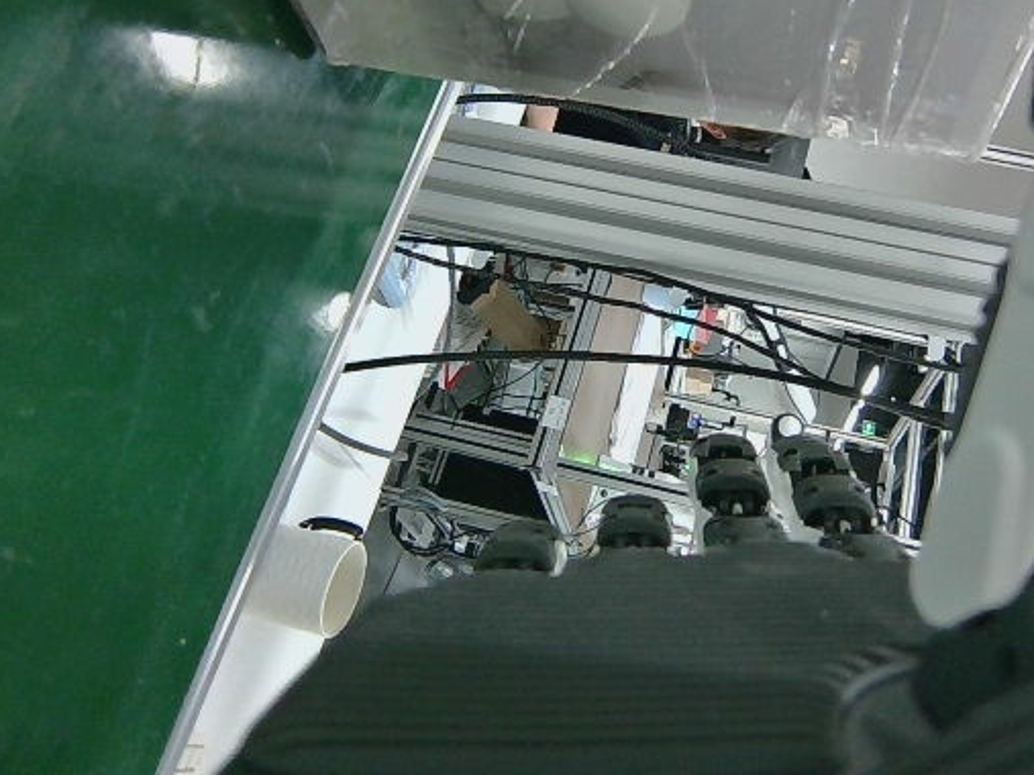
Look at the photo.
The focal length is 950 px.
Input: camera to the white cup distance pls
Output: 31.7 inches
